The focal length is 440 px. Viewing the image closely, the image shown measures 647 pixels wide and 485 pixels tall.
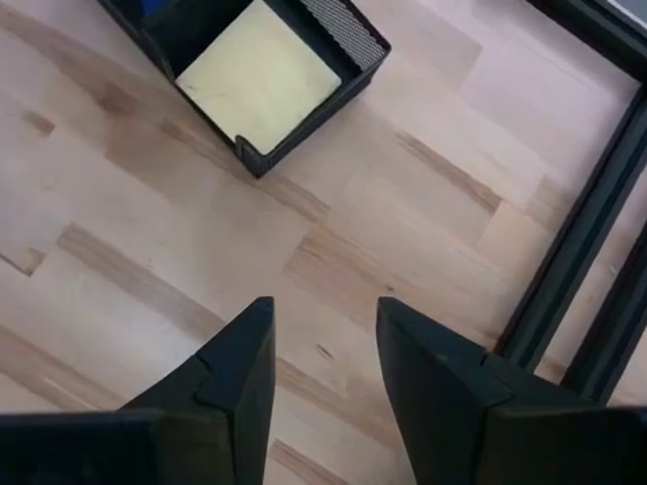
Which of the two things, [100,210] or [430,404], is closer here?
[430,404]

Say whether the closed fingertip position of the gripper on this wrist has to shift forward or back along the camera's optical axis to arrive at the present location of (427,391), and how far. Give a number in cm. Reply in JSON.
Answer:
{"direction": "back", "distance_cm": 3.1}

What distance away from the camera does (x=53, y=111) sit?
0.271 meters

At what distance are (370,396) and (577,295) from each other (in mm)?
167

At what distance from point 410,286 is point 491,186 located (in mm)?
93

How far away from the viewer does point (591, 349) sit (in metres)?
0.314

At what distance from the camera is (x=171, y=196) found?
28.1 centimetres

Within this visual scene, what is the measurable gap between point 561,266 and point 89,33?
1.158ft

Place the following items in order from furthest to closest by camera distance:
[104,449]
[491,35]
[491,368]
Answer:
[491,35], [491,368], [104,449]

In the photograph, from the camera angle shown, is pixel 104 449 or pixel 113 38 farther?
pixel 113 38

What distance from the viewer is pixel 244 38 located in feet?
0.934

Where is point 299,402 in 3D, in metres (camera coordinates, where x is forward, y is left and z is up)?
(0.285, 0.016, -0.104)

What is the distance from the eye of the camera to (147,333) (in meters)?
0.272

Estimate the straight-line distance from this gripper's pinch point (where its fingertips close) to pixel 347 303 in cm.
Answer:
18.8

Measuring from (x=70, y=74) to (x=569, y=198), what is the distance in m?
0.357

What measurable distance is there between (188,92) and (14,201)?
13.0cm

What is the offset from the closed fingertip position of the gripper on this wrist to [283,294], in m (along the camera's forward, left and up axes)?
(0.179, 0.030, -0.016)

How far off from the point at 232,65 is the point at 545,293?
0.843ft

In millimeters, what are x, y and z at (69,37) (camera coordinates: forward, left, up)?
(276, 168, 136)

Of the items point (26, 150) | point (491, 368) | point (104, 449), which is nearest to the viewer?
point (104, 449)

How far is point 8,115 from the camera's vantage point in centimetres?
26.6

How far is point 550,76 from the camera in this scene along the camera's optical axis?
33.4 centimetres

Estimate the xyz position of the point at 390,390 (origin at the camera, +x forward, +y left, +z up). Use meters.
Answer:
(0.097, -0.014, -0.032)

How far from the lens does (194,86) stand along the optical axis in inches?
11.25

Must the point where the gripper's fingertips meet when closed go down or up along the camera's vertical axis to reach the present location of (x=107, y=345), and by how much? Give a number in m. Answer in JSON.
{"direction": "down", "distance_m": 0.047}

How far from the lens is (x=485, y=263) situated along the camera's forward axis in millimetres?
315

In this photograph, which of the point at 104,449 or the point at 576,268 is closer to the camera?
the point at 104,449
